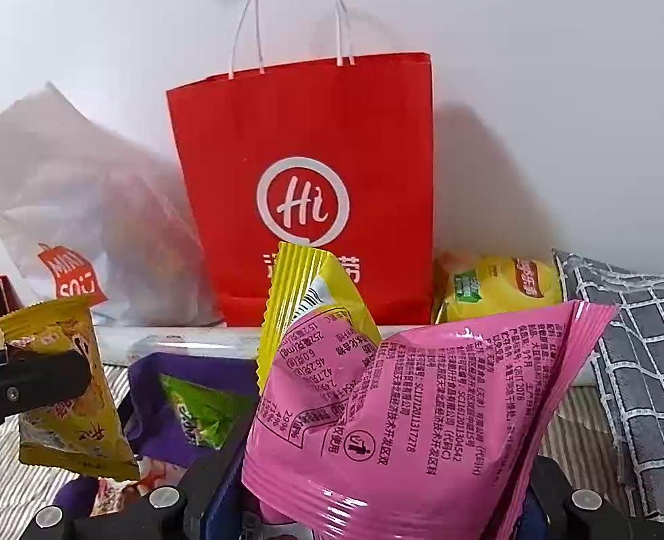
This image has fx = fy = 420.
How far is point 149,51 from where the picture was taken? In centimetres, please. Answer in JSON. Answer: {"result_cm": 41.6}
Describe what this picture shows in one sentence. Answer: A gripper holds a pink snack package with Chinese text in front of a red paper bag marked "Hi", with other snack packets, a whitish plastic bag and a grey checked fabric item around it on a striped surface against a white wall.
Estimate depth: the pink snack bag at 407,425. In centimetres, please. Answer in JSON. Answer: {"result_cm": 7.7}
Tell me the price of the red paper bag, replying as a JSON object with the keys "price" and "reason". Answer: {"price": null, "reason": "The photo doesn't show what the red paper bag cost, so I can't tell."}
